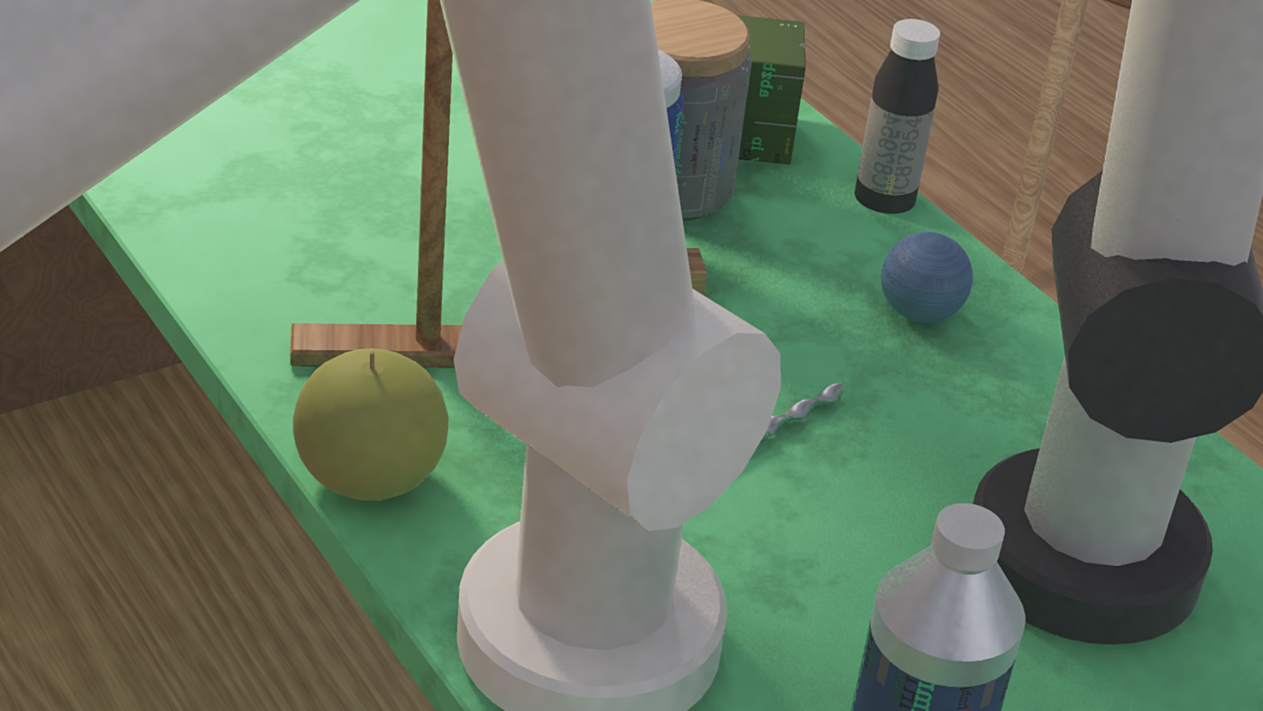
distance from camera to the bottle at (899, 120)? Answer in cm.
Around 139.3 cm.

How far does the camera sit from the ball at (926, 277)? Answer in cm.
130.1 cm, roughly.

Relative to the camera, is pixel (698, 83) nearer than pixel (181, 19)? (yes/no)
no

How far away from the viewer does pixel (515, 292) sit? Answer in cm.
That's 91.2 cm.

